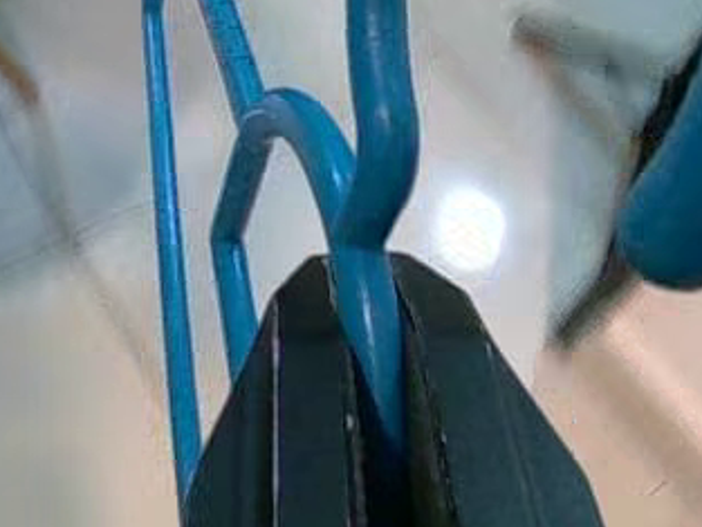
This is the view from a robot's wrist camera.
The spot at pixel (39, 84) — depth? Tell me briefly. About 103.6 cm from the camera.
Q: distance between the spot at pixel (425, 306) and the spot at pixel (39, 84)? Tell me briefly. It comes to 104.4 cm.
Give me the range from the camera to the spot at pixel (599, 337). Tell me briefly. The depth is 96.1 cm.
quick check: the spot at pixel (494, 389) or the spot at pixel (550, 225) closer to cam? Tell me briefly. The spot at pixel (494, 389).
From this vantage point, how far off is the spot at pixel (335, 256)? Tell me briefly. Somewhere near 9.0 cm.
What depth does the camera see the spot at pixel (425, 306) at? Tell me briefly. 8.6 cm.
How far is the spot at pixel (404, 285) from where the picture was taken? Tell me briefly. It's about 8.9 cm away.
